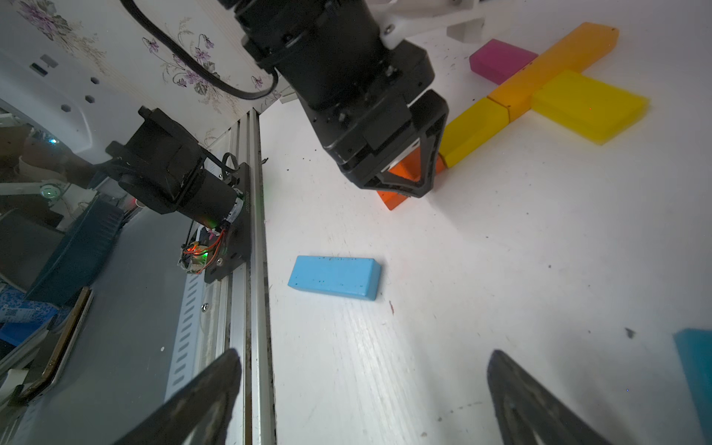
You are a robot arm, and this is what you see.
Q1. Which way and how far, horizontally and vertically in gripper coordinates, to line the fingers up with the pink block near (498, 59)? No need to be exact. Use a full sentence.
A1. To line the gripper up with the pink block near (498, 59) in its own frame, it should move 5 inches right and 4 inches up.

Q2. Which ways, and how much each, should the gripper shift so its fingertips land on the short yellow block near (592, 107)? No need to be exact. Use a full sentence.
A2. To land the fingertips on the short yellow block near (592, 107), translate the gripper 6 inches right, 3 inches up and 5 inches forward.

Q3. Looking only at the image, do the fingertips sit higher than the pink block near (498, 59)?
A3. No.

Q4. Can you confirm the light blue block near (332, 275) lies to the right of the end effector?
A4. No.

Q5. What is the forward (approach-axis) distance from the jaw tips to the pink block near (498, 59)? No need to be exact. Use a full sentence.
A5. The fingertips would come level with the pink block near (498, 59) after a forward move of 9 inches.

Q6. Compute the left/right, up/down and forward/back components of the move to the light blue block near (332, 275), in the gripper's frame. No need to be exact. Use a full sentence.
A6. In the end effector's own frame, reaching the light blue block near (332, 275) takes a move of 1 inch left, 2 inches down and 4 inches forward.

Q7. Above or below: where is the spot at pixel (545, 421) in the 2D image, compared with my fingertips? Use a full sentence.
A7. In the 2D image, the spot at pixel (545, 421) is below the fingertips.

